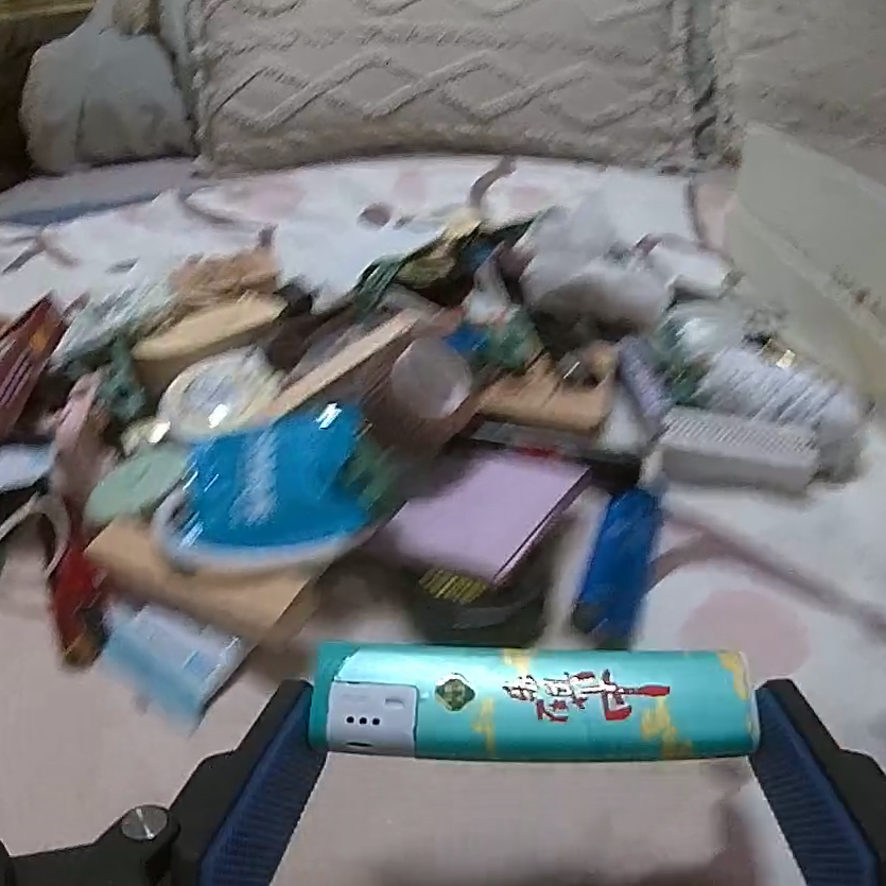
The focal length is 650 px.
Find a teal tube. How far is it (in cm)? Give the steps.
Pixel: (534, 706)
Opposite edges: (533, 762), (536, 651)
Span in pixels = sqrt((536 - 533)^2 + (762 - 651)^2) = 111 px
True span: about 1.9 cm
Depth = focal length * true span / span in pixels = 650 * 1.9 / 111 = 11.1 cm
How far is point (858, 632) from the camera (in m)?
0.20
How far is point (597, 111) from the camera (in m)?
0.72
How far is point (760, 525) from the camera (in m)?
0.24
